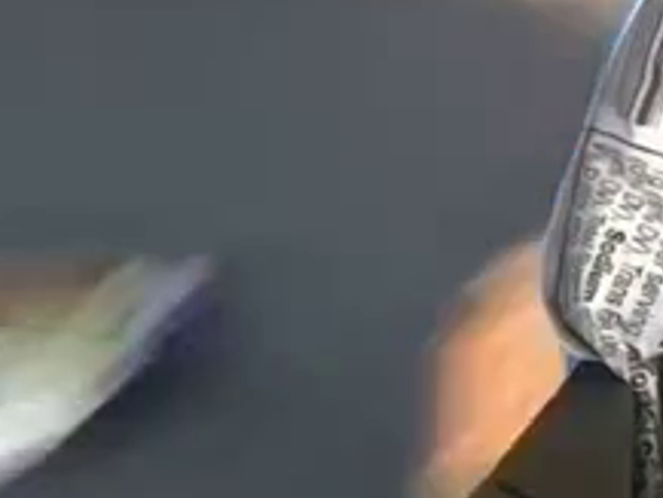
The extra depth of the point at (25, 90) over the point at (637, 114) is 15.5 cm.
The estimated depth of the point at (297, 413) from the camera is 21.8 cm.
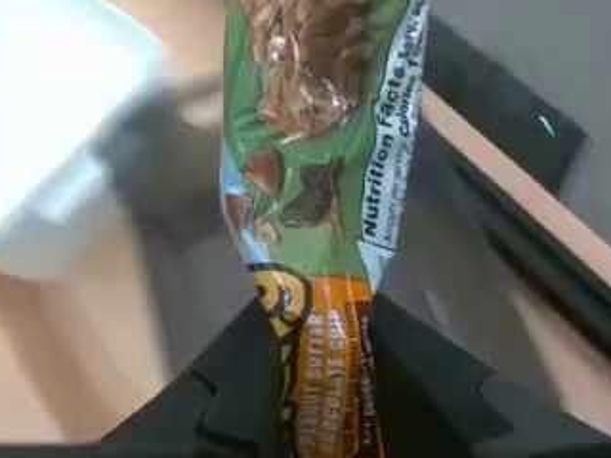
The extra depth of the point at (25, 58) over the point at (443, 348) is 22.1 cm.
The estimated depth of the point at (277, 287) from the camera is 9.3 cm.
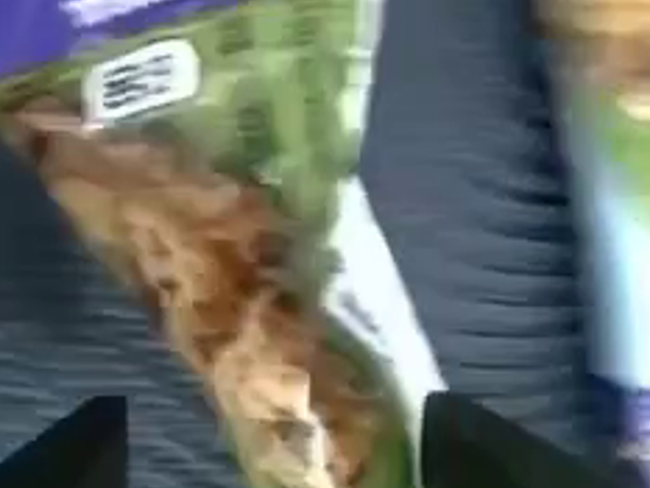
The estimated depth of the point at (202, 146) from the camera is 8.5 cm.
